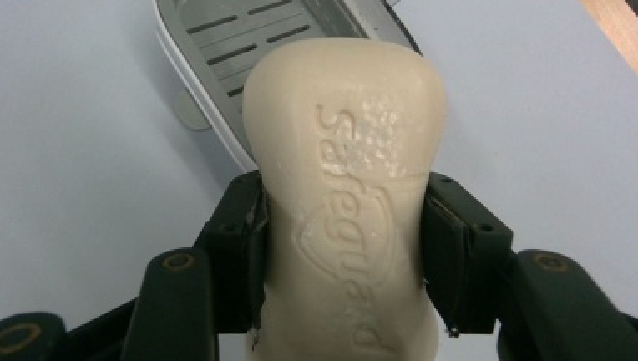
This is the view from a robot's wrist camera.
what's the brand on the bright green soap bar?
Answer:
The soap bar is cream rather than green, and it's embossed with "Safeguard".
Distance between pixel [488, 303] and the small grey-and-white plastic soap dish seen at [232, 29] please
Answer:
14.0 centimetres
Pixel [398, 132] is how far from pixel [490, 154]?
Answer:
16.1 centimetres
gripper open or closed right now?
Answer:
Closed on an object
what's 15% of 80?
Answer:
15% of 80 is 12.
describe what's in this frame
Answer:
A dark two-jaw gripper is holding a cream Safeguard soap bar above a pale surface, with a grey-and-white slotted soap dish behind it.
